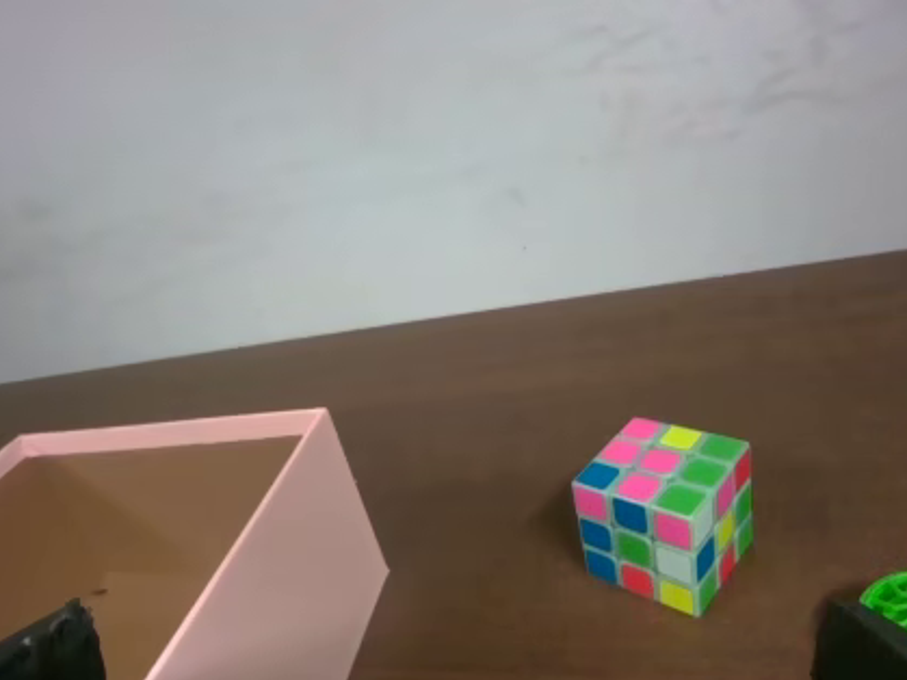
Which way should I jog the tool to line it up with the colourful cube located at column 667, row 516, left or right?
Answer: right
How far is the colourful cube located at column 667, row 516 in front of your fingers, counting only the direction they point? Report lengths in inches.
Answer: 6.3
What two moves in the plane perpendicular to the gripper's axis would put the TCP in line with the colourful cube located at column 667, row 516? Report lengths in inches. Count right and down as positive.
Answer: (3.5, 3.5)
